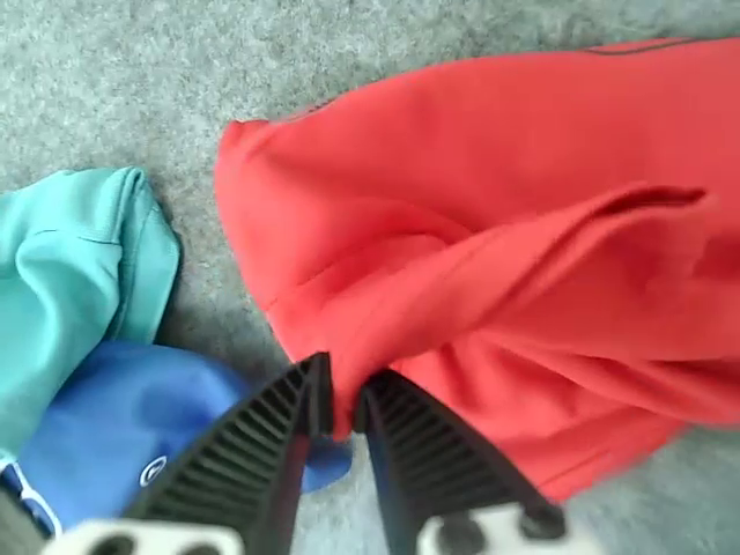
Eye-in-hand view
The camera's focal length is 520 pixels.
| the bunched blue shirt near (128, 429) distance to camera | 19.6 centimetres |
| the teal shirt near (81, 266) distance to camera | 20.9 centimetres |
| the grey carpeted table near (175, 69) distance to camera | 23.0 centimetres |
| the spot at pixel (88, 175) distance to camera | 21.6 centimetres |
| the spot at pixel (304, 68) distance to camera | 21.5 centimetres |
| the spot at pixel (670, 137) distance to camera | 16.4 centimetres |
